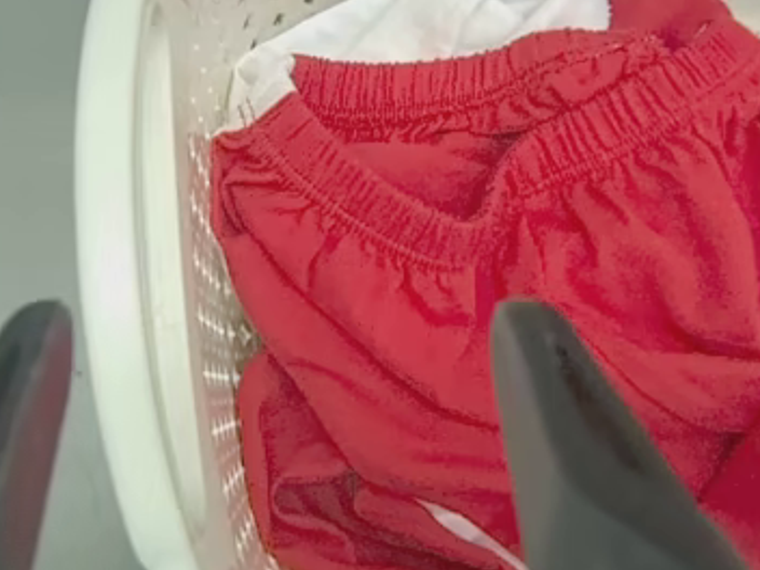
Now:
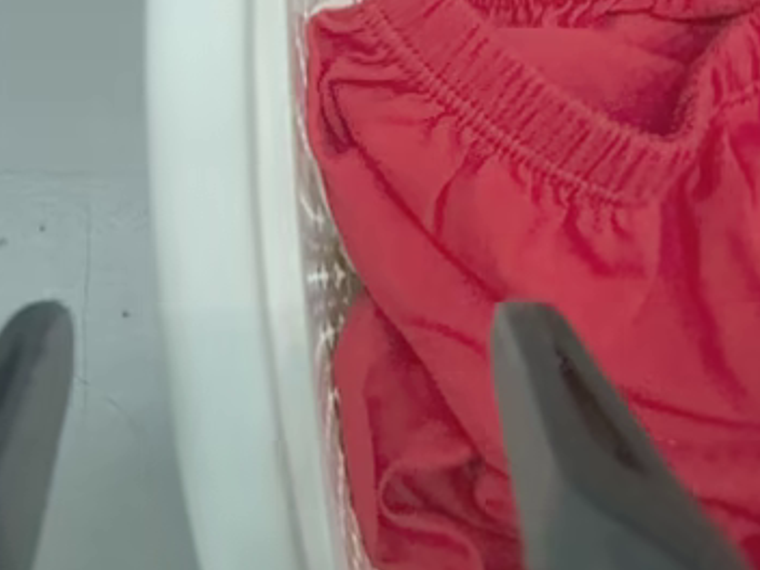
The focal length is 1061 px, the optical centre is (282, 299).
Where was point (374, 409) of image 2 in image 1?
[268, 434]
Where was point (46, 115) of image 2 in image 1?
[20, 214]
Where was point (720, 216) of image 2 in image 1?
[519, 278]
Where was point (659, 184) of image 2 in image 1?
[469, 254]
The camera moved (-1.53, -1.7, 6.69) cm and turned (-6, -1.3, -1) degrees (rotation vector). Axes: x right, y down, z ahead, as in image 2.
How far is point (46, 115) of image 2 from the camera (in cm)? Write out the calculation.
Same point in image 1: (20, 214)
Lens distortion: small
Corrected for the turn = (20, 214) rotated by (6, 1.3, 1) degrees = (44, 97)
Parallax in y = 97 - 115 = -18 px
Pixels from centre = 97 - 299 = -202 px
Depth = (focal length · move down - pixels from centre · move ahead) / parallax = (1061 · (-1.7) - (-202) · 6.69) / (-18) = (-1803.7 - (-1351.38)) / (-18) = -452.32 / (-18) = 25.1 cm
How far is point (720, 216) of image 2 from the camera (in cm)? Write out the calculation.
Same point in image 1: (519, 278)
Lens distortion: small
Corrected for the turn = (519, 278) rotated by (6, 1.3, 1) degrees = (548, 170)
Parallax in x = 548 - 720 = -172 px
Pixels from centre = 548 - 282 = 266 px
Depth = (focal length · move right - pixels from centre · move ahead) / parallax = (1061 · (-1.53) - 266 · 6.69) / (-172) = (-1623.33 - 1779.54) / (-172) = -3402.87 / (-172) = 19.8 cm
